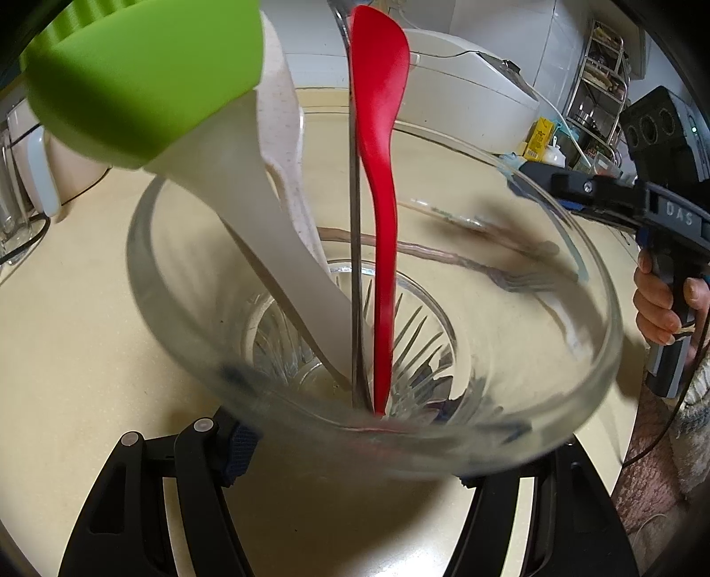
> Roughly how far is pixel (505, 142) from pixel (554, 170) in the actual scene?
Measured point to point, pixel (505, 142) and pixel (554, 170) are 14.2 in apart.
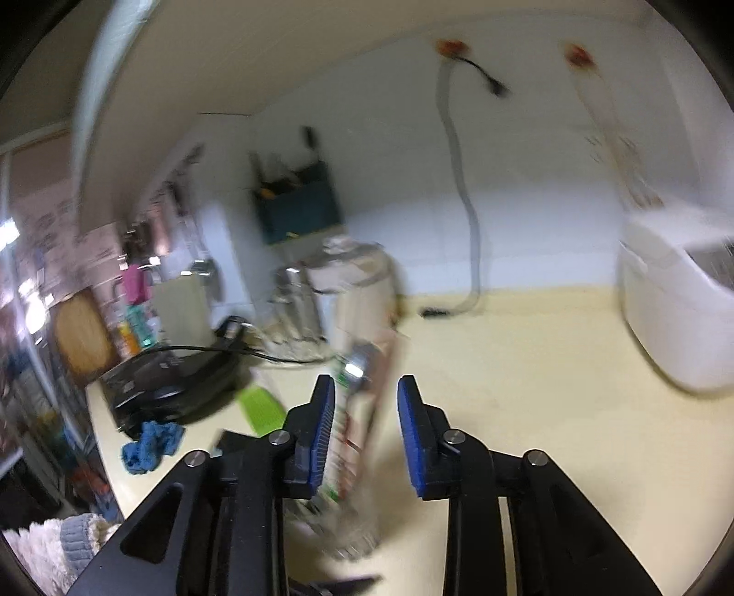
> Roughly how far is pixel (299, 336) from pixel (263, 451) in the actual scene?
Measured point to point, pixel (299, 336) and pixel (263, 451) are 23.5 in apart.
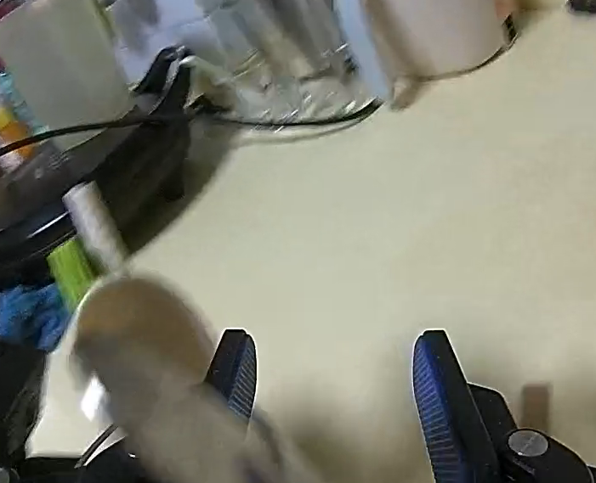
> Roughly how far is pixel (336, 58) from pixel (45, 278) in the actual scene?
Measured point to point, pixel (336, 58) and pixel (45, 278) are 14.2 in apart.
